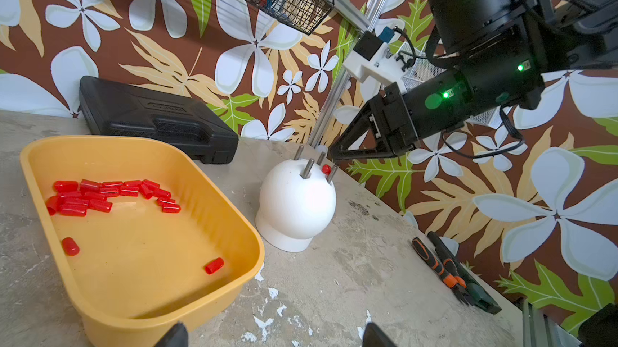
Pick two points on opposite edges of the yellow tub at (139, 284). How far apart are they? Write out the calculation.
Actual size ≈ 16.6 cm
Edges: (56, 263), (218, 189)
Size in pixels = √((218 - 56)² + (263 - 189)²) = 178 px
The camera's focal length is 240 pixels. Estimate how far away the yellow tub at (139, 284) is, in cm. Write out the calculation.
Depth = focal length · actual size / size in pixels = 240 · 16.6 / 178 = 22.4 cm
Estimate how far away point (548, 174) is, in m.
0.532
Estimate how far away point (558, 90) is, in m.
0.511
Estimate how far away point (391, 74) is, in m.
0.302
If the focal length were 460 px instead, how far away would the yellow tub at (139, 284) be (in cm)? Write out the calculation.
Depth = focal length · actual size / size in pixels = 460 · 16.6 / 178 = 42.9 cm
